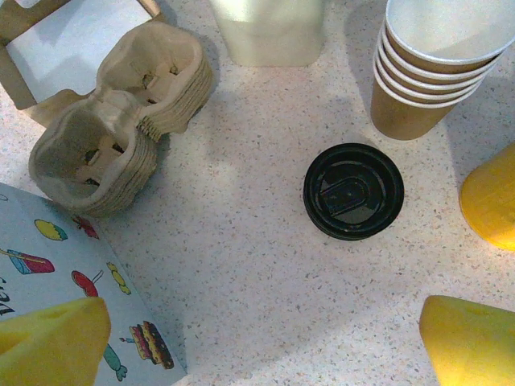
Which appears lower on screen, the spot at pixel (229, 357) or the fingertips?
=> the spot at pixel (229, 357)
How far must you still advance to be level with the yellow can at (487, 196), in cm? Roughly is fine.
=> 17
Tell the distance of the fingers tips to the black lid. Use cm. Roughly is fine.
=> 23
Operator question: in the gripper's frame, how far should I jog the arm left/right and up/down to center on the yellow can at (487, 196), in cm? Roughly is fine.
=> right 19, down 4
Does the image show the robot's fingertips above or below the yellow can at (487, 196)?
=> below
